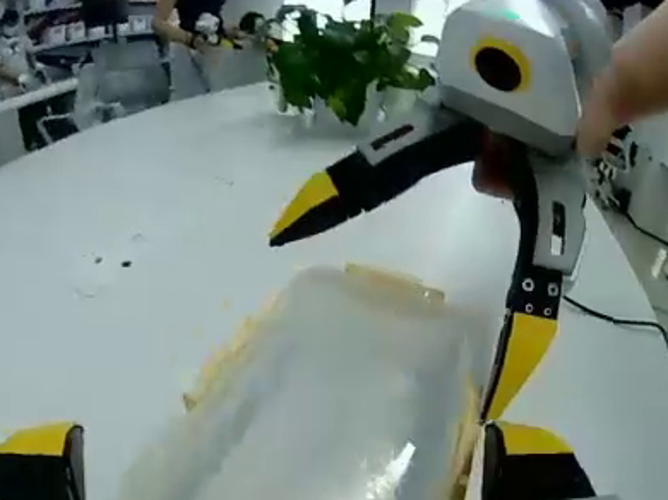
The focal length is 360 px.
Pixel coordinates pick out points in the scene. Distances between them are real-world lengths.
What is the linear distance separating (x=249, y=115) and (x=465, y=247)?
2.377 feet

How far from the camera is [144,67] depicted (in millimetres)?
2113

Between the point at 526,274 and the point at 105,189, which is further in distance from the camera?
the point at 105,189

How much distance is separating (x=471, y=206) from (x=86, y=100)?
2.57 metres

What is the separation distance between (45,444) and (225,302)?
22.9 centimetres

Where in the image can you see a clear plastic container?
(314, 452)

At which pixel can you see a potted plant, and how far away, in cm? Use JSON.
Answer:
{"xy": [346, 59], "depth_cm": 59.8}

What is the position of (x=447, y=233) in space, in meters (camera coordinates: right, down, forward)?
(0.139, -0.020, 0.427)

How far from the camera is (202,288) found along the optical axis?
29.8cm

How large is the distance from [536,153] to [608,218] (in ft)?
12.04

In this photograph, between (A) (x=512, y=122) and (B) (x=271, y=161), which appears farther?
(B) (x=271, y=161)

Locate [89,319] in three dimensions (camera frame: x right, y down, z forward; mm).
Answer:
(-200, 57, 247)

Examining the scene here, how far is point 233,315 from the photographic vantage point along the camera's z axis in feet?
0.90

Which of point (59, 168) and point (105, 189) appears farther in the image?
point (59, 168)

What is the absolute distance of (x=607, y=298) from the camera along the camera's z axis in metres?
0.34

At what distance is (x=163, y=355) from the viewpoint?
0.759 ft

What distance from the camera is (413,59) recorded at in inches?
25.82

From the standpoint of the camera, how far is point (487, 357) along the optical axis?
261 mm

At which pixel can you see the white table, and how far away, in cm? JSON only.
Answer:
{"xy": [23, 290], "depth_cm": 25.9}

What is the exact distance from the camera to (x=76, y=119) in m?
2.00

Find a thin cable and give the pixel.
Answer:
(615, 321)
